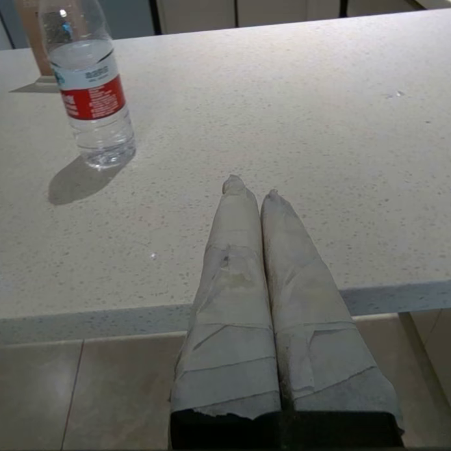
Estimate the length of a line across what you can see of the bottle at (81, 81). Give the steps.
Real size: about 5.9 cm
Endpoints: (59, 88), (117, 72)
Size in pixels = sqrt((117 - 59)^2 + (88 - 72)^2) = 60 px
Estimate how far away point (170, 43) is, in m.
0.715
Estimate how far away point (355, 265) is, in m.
0.345
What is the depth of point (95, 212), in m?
0.417
